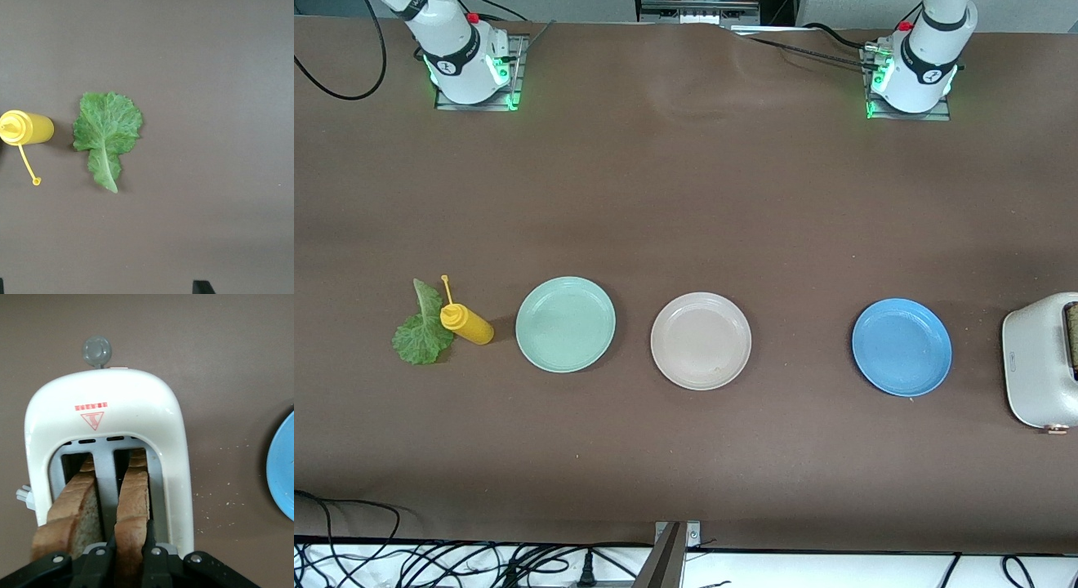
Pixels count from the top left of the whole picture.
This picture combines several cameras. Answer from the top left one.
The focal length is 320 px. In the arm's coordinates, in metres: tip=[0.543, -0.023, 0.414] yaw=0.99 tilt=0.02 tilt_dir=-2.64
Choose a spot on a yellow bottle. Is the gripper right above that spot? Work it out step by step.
Yellow bottle: at (25, 127)
Spot straight below the gripper: (119, 180)
Offset right in the image ≈ -0.119 m
Offset up in the image ≈ 0.090 m
Image right, in the arm's axes = (cos(yaw), sin(yaw)) = (cos(0.99), sin(0.99)) = (0.549, 0.836)
Image up, in the arm's axes = (-sin(yaw), cos(yaw)) = (-0.836, 0.549)
Move = offset right × image right + offset up × image up = -0.119 × (0.549, 0.836) + 0.090 × (-0.836, 0.549) = (-0.141, -0.050) m
Target = tip + move = (0.543, -0.023) + (-0.141, -0.050) = (0.402, -0.073) m
Distance to move = √((-0.141)² + (-0.050)²) = 0.150 m
Lined up (within 0.02 m)? 0.150 ≥ 0.02, so no
